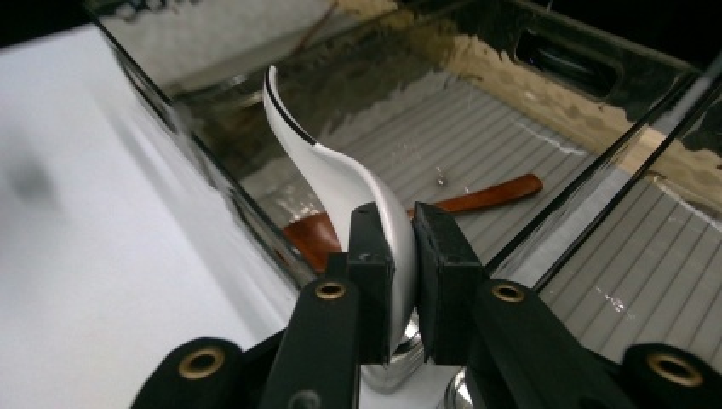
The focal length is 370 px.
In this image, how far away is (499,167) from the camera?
27.3cm

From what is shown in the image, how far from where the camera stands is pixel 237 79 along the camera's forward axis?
8.44 inches

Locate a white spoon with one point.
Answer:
[336, 169]

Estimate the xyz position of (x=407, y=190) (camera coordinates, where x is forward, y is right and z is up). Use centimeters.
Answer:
(26.1, 3.3, 1.0)

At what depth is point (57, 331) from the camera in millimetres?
202

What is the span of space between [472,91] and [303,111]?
166mm

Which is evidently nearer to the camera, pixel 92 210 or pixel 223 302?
pixel 223 302

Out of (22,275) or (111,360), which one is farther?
(22,275)

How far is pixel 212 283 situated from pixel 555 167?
250mm

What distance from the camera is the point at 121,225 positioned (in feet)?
0.803

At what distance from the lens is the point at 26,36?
15.81 inches

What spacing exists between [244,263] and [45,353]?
0.110m

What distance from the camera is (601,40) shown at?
0.254 m

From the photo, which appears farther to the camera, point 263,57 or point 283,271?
point 263,57

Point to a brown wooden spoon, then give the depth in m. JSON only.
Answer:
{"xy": [481, 198], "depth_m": 0.244}

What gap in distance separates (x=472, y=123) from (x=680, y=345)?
0.195 m

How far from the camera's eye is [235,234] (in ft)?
0.785

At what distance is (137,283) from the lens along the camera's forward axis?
0.219 m

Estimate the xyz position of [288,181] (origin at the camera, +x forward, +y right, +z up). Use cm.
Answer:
(26.5, -5.2, 1.6)
